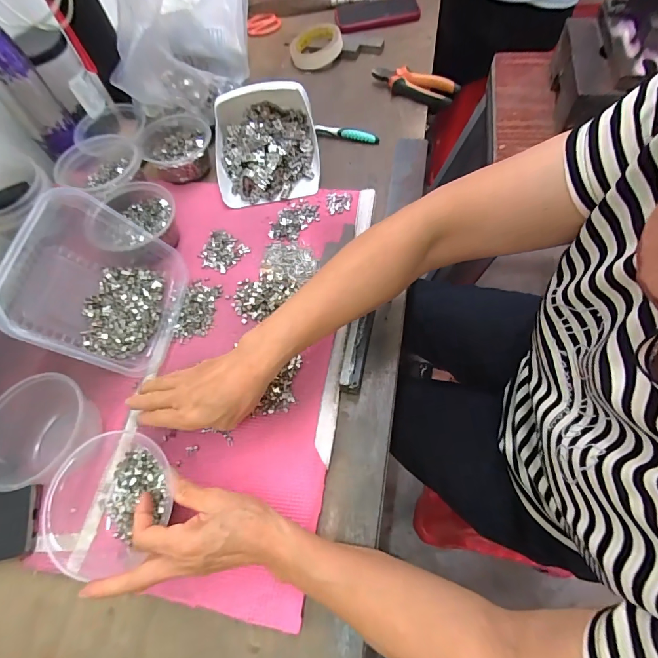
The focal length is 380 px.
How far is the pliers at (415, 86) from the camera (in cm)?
65.3
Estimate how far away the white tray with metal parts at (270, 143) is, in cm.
56.9
